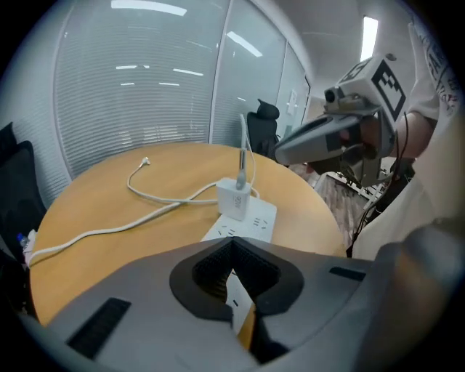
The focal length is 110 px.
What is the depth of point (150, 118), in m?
0.520
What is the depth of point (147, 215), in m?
0.155
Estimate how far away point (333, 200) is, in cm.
152.0
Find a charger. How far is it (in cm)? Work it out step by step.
Pixel: (233, 200)
Opposite edges: (217, 194), (248, 202)
Size in pixels = √((248 - 217)² + (202 - 194)²) = 32 px
Physical size ≈ 4.6 cm
Distance = focal length · physical size / size in pixels = 110 · 4.6 / 32 = 15.8 cm
